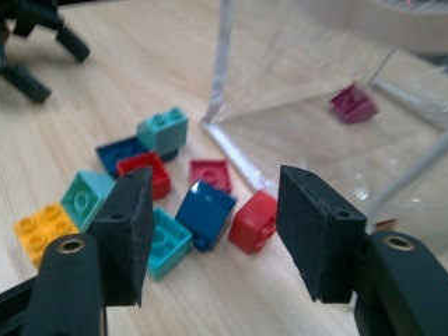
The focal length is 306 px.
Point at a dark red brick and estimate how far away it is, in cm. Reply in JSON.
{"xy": [354, 105], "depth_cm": 32.4}
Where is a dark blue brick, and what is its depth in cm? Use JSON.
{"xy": [207, 213], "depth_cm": 20.3}
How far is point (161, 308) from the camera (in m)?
0.185
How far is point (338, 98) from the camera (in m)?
0.337
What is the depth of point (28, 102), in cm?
31.3
